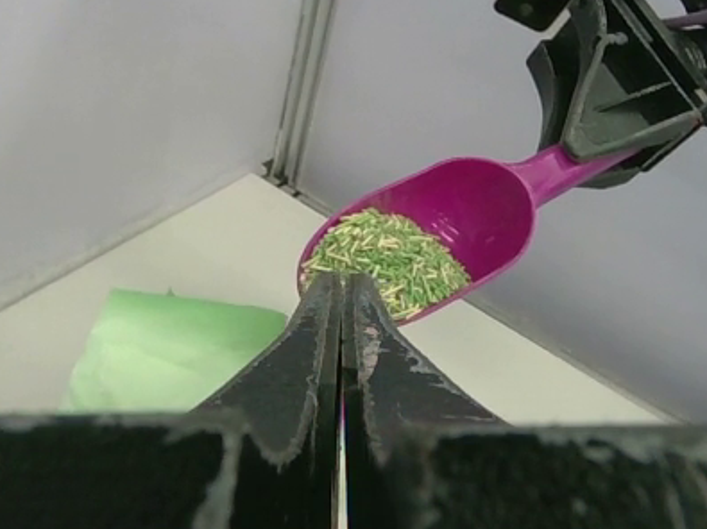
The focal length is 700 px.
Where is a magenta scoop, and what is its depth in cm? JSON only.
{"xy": [478, 202], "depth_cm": 32.6}
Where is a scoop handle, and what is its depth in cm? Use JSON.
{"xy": [550, 172], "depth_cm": 33.7}
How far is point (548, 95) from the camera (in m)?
0.419
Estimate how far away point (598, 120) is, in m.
0.359
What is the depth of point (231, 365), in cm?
40.0
